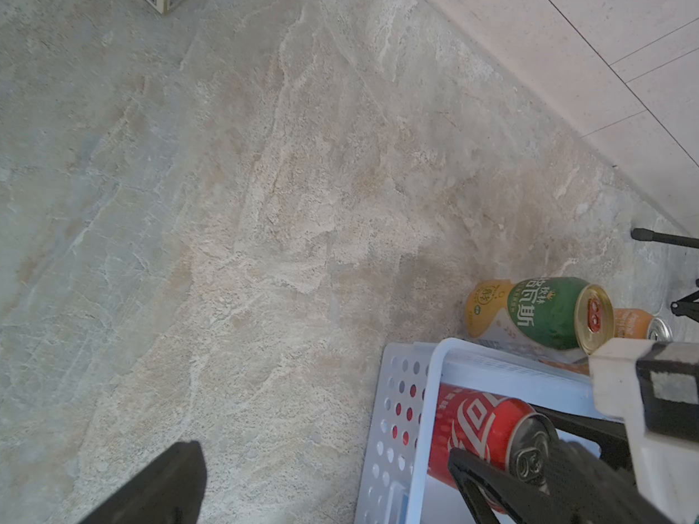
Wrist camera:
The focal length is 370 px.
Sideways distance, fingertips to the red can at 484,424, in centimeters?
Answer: Right: 6.6 centimeters.
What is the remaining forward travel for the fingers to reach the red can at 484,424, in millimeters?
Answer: Roughly 97 millimeters.
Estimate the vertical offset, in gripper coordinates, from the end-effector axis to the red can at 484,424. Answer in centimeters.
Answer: Down: 11.1 centimeters.
